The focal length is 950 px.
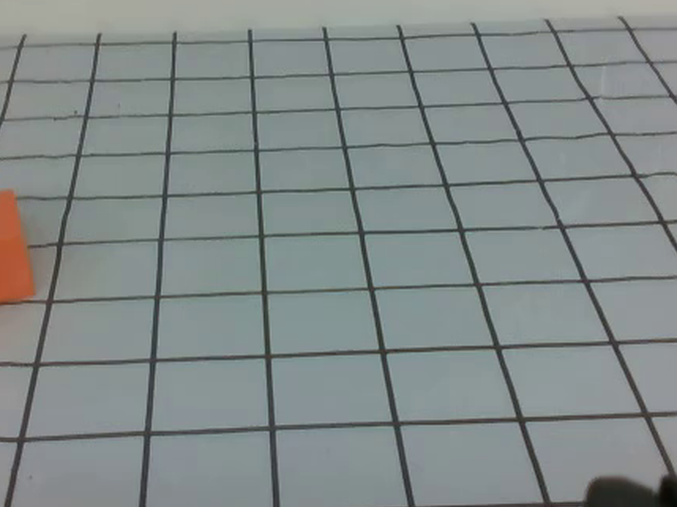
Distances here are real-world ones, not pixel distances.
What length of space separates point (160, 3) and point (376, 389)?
0.336 metres

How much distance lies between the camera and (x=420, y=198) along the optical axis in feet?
1.616

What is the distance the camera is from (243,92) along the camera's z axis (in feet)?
1.860

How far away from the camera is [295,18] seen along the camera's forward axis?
0.630 metres

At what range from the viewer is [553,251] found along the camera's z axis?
1.524 feet

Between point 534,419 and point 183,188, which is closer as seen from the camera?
point 534,419

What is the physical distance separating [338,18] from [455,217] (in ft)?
0.696

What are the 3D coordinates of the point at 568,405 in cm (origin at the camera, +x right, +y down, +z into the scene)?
(9.1, 6.1, 38.9)

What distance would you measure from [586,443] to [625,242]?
0.433ft

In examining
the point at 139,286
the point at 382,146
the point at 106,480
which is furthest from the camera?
the point at 382,146

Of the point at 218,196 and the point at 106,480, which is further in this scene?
the point at 218,196

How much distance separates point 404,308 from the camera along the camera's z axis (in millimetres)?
428

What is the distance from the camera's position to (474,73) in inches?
23.33

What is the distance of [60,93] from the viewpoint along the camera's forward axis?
55.7cm

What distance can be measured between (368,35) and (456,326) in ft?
0.889

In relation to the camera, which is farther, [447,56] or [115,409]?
[447,56]

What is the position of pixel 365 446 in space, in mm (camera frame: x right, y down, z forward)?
(10, 74, 367)

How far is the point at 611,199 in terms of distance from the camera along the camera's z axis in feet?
1.637

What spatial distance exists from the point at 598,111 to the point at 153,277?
281mm

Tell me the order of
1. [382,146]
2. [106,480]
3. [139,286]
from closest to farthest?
1. [106,480]
2. [139,286]
3. [382,146]

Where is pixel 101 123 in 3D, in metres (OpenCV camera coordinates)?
(-0.134, -0.074, 0.535)

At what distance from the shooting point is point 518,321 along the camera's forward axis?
1.397 ft

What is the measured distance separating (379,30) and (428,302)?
0.262 m
